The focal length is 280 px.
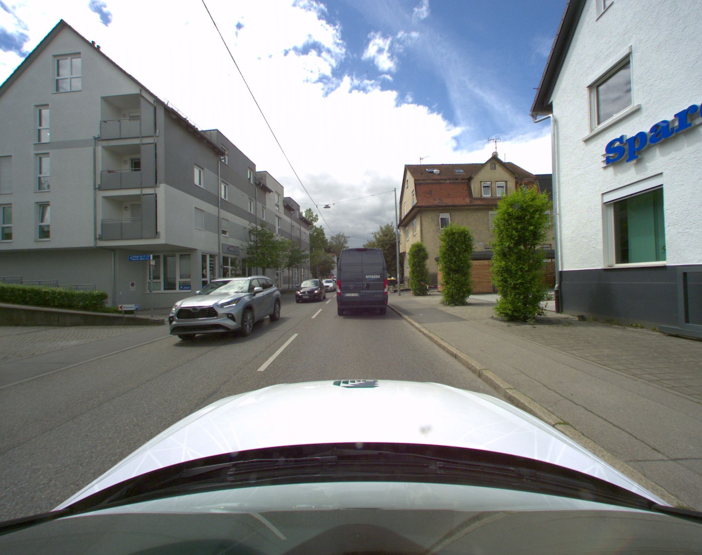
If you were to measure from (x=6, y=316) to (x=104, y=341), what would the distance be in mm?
7318

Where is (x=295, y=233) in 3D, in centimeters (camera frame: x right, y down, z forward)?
(-801, -627, 3948)

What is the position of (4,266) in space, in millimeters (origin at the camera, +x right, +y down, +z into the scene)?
(-22171, -668, 17678)

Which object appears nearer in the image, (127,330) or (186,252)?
(127,330)

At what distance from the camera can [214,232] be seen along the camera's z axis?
20.2 m

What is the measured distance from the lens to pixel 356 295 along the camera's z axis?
10626 mm

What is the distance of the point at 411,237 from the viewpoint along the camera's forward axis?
30.3 metres

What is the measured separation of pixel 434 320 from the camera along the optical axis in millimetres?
8843

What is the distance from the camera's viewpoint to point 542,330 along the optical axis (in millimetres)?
6515

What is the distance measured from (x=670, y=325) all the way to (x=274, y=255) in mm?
21953

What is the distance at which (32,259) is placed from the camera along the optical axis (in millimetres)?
17414

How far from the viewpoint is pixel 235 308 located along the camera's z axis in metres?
7.34

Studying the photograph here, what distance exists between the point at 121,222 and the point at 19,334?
32.8 feet

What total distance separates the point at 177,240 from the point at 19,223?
944cm

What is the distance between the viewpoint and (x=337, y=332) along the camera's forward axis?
786 centimetres

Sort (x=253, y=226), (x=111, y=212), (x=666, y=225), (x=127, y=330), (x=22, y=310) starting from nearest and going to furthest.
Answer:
(x=666, y=225) → (x=127, y=330) → (x=22, y=310) → (x=111, y=212) → (x=253, y=226)

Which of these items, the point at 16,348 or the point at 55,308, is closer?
the point at 16,348

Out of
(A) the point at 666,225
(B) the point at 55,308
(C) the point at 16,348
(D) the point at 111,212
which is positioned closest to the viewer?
(A) the point at 666,225

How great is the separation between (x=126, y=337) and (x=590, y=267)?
534 inches

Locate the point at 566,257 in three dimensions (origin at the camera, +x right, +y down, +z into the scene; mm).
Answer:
(6726, -600, 8575)

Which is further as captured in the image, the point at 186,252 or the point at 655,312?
the point at 186,252

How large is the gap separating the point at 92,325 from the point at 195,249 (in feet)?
27.6

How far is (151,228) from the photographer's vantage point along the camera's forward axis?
609 inches
